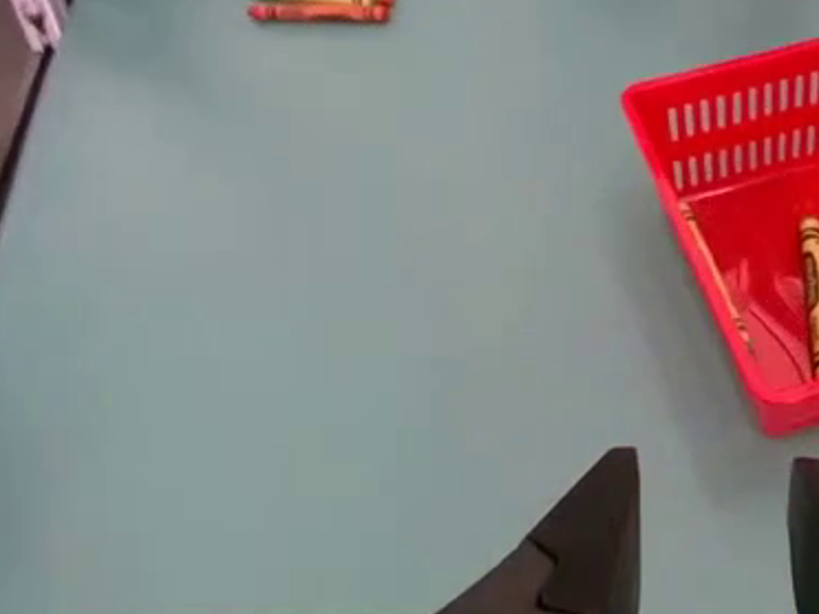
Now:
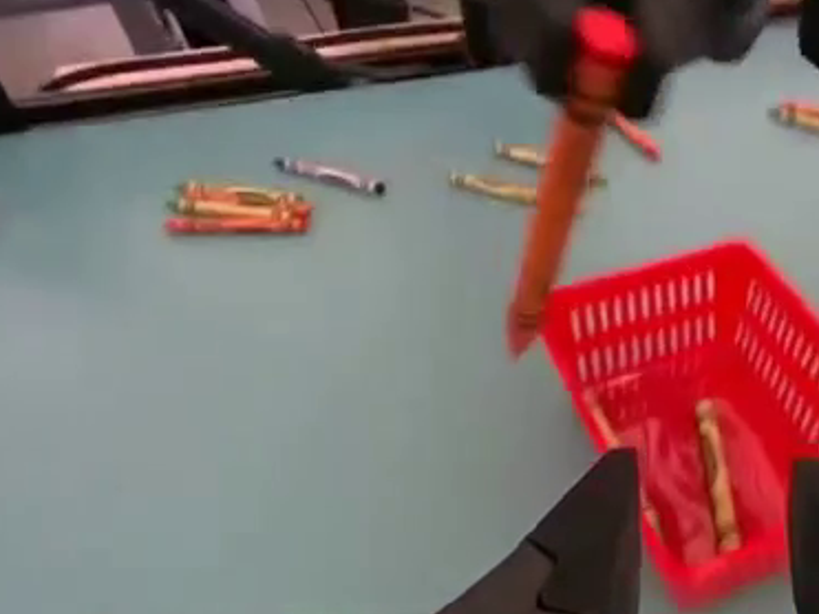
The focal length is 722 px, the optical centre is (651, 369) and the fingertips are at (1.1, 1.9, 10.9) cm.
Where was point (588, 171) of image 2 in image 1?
out of view
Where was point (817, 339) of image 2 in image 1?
out of view
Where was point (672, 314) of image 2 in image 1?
[782, 117]
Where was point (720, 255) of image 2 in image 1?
out of view
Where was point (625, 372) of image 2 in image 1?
[726, 182]
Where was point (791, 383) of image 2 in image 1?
out of view
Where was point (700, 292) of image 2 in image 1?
[817, 93]
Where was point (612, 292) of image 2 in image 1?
[716, 89]
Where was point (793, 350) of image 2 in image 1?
out of view
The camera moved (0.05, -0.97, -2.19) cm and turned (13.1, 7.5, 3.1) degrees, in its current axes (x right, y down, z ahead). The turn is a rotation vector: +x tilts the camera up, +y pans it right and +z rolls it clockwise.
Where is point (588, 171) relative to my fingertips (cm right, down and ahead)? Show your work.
Same point in image 1: out of view, so can't triangulate
Depth ≈ 12.3 cm
Right of the camera = (x − centre x) × depth / focal length = (588 − 651) × 12.3 / 722 = -1.1 cm
Down from the camera = (y − centre y) × depth / focal length = (171 − 369) × 12.3 / 722 = -3.4 cm
Offset = (right, down, depth) − fingertips = (-1.1, -3.4, 12.3) − (1.1, 1.9, 10.9) = (-2.2, -5.3, 1.4) cm
Between the fingers? no
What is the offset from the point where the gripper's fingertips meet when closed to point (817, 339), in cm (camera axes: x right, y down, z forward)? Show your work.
Same point in image 1: out of view, so can't triangulate
Depth ≈ 31.0 cm
Right of the camera = (x − centre x) × depth / focal length = (817 − 651) × 31.0 / 722 = 7.1 cm
Down from the camera = (y − centre y) × depth / focal length = (339 − 369) × 31.0 / 722 = -1.3 cm
Offset = (right, down, depth) − fingertips = (7.1, -1.3, 31.0) − (1.1, 1.9, 10.9) = (6.0, -3.2, 20.1) cm
Between the fingers? no
